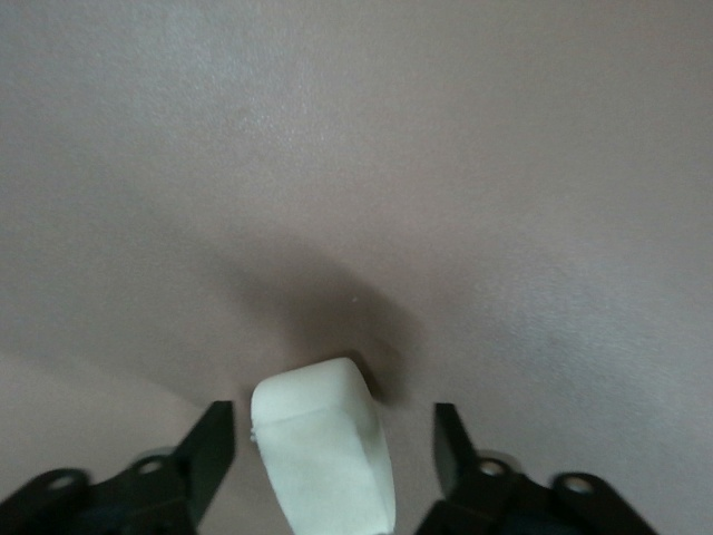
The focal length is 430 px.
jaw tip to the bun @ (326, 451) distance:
2.6 cm
